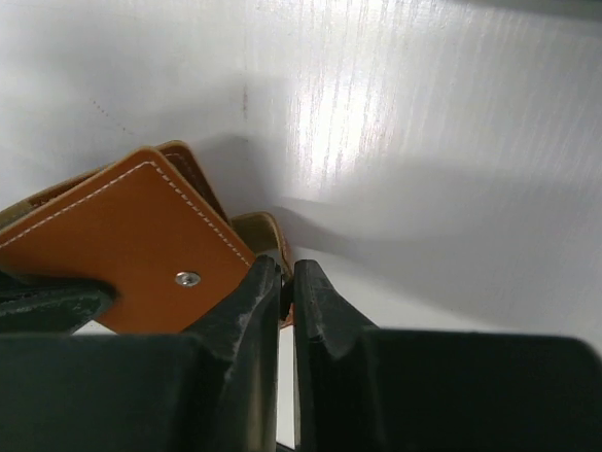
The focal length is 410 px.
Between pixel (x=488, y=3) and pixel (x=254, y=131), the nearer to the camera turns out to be pixel (x=488, y=3).
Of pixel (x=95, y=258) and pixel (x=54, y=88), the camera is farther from pixel (x=54, y=88).
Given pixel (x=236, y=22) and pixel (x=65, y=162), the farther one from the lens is pixel (x=65, y=162).
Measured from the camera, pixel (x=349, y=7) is 12.4 cm away.
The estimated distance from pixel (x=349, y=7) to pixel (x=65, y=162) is 15.5 cm.
